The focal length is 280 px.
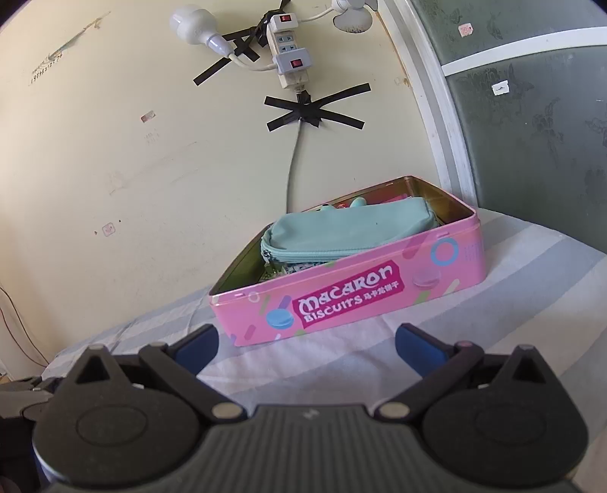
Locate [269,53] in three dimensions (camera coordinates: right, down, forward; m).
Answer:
(-0.082, -0.415, 0.444)

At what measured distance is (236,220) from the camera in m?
0.549

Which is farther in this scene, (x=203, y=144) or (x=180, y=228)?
(x=180, y=228)

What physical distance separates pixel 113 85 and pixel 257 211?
0.442 meters

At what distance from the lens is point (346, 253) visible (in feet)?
0.965

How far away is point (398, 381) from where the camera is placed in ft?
0.621

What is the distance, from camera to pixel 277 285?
0.869 ft

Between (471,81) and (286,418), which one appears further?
(471,81)

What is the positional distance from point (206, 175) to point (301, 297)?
0.372 metres

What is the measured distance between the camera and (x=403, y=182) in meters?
0.488

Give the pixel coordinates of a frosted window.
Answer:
[531,133]

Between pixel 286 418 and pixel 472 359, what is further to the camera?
pixel 472 359

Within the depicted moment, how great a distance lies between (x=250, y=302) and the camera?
0.910ft

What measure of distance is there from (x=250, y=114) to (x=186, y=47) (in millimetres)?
216

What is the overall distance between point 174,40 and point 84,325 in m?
0.719

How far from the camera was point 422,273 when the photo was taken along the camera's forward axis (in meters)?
0.245

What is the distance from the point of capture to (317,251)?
1.014ft

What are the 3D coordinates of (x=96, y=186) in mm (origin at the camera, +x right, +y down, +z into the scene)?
(-463, -163, 463)

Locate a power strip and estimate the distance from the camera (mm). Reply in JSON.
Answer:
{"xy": [288, 49], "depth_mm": 418}
